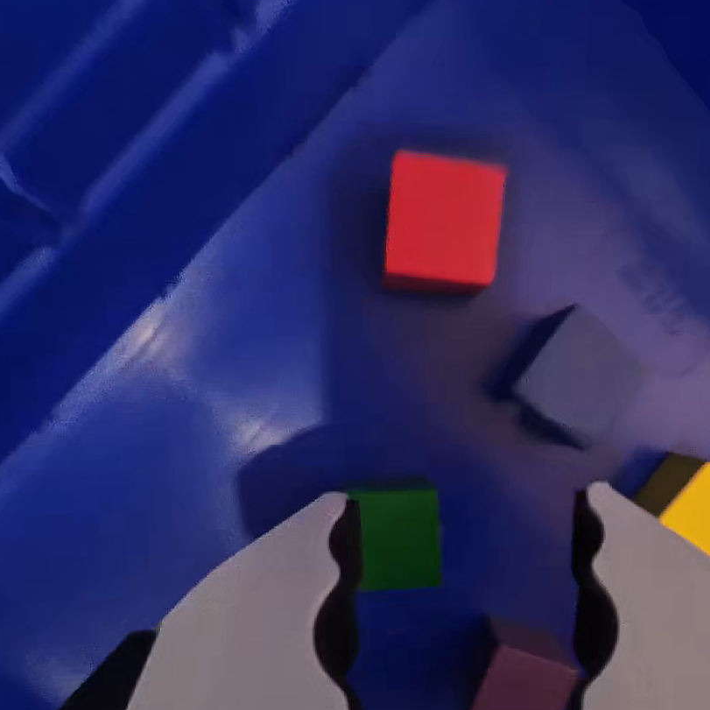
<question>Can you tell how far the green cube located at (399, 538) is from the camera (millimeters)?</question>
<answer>166 millimeters</answer>
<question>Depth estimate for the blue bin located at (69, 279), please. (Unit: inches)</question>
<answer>6.3 inches</answer>
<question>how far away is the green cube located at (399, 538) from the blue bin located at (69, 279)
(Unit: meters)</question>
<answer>0.087 meters</answer>
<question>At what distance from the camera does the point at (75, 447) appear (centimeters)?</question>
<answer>19.7 centimeters</answer>
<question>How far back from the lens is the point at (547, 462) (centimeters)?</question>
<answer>19.4 centimeters</answer>
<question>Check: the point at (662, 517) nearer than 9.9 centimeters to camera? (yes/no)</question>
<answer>no</answer>
